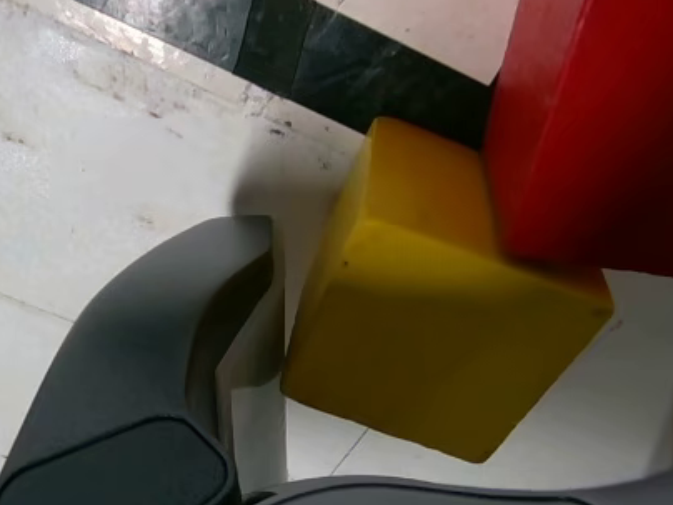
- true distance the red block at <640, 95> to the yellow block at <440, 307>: 38 mm.
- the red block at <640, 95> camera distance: 83 mm.
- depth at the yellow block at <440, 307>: 100 mm.
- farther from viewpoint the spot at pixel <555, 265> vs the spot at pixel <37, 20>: The spot at pixel <37, 20>.
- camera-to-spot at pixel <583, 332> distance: 99 mm.
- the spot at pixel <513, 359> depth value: 103 mm.
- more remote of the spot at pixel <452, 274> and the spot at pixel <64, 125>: The spot at pixel <64, 125>.
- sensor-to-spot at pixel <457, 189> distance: 111 mm.
